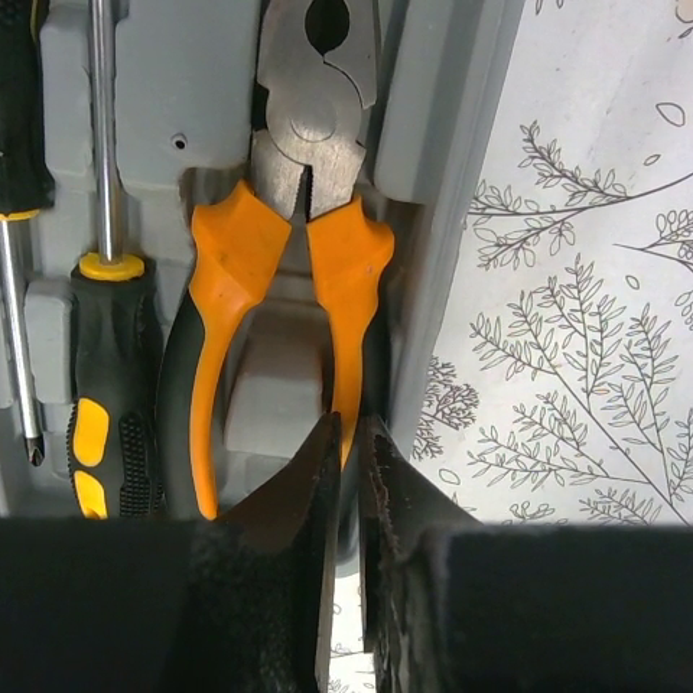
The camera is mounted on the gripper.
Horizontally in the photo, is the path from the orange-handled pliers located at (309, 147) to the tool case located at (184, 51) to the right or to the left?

Left.

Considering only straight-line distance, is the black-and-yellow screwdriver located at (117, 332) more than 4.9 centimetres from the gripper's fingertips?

Yes.

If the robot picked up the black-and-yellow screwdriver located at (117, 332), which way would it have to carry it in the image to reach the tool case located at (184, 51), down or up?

Up.

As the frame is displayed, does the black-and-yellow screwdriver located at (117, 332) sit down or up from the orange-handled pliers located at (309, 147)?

Down.

